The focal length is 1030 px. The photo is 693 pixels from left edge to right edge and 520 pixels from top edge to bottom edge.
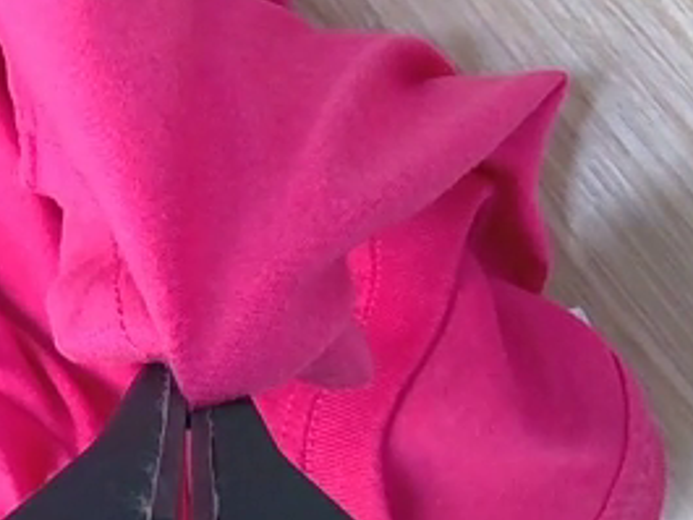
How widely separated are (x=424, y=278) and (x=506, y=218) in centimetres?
2.6

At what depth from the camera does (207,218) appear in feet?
0.460

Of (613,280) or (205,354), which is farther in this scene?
(613,280)

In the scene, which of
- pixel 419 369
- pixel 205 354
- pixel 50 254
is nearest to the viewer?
pixel 205 354

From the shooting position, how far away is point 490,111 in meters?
0.190

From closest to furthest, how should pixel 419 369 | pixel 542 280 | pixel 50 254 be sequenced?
pixel 419 369, pixel 542 280, pixel 50 254

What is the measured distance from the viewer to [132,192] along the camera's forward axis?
0.138 m

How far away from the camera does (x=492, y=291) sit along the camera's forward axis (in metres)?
0.214

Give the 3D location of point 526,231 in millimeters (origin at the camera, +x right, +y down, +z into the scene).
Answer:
(37, -6, 221)

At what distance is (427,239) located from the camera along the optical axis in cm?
20.9

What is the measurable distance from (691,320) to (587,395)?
30mm

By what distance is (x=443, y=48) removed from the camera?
23.6cm

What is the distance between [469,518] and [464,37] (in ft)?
0.343

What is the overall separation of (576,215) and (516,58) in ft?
0.121

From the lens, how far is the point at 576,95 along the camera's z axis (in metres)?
0.229

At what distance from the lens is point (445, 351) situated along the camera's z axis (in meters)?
0.203

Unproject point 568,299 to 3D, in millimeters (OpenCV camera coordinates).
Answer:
(48, 9, 234)

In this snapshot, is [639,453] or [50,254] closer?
[639,453]

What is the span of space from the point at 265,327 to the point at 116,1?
6.4 centimetres

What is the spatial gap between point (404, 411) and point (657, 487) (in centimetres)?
5.9

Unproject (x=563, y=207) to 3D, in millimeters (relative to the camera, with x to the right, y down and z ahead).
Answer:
(47, -11, 232)

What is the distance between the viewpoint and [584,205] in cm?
23.1
